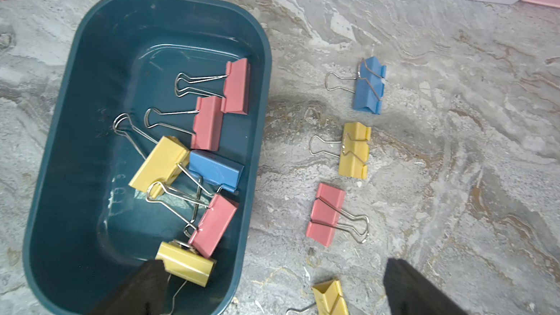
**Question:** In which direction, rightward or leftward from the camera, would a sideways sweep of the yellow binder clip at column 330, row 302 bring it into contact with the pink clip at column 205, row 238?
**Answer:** leftward

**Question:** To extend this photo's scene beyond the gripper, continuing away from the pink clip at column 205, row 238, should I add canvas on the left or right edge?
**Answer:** right

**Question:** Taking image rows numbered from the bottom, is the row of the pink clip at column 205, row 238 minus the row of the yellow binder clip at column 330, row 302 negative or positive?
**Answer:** positive

